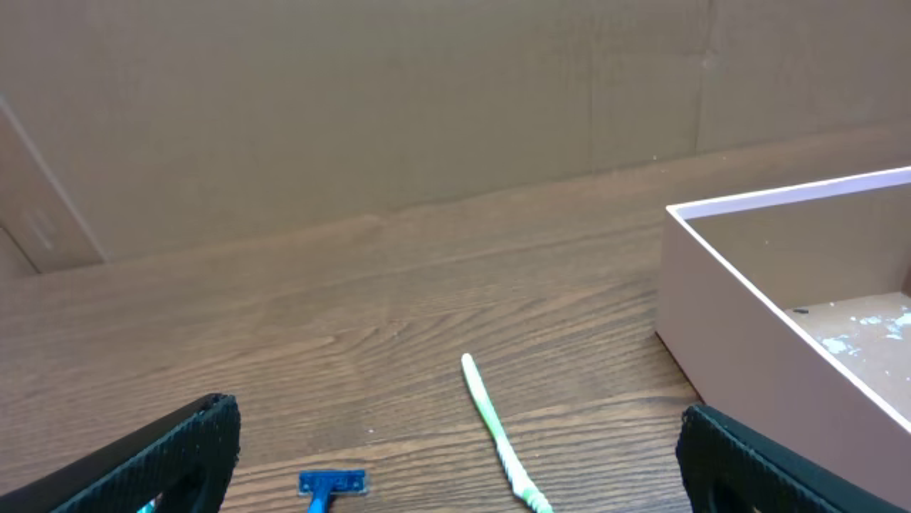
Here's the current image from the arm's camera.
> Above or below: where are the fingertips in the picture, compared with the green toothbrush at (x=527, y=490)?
Above.
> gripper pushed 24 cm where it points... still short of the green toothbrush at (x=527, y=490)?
No.
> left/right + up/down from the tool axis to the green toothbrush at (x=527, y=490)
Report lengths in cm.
3.8 cm to the right, then 14.8 cm down.
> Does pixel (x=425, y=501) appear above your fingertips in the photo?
No.
